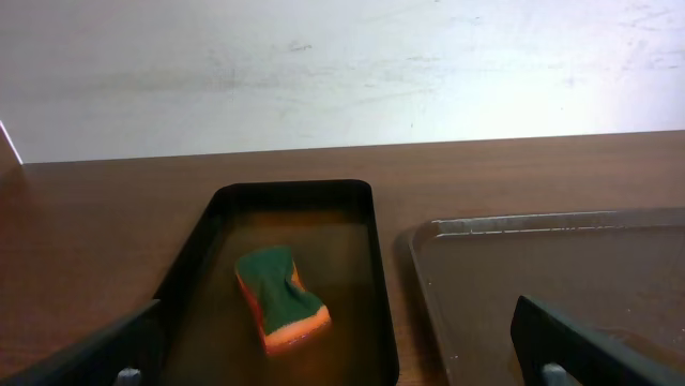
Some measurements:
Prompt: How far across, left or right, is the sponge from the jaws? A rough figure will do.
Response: 39 mm to the left

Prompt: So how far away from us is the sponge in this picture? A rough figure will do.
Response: 268 mm

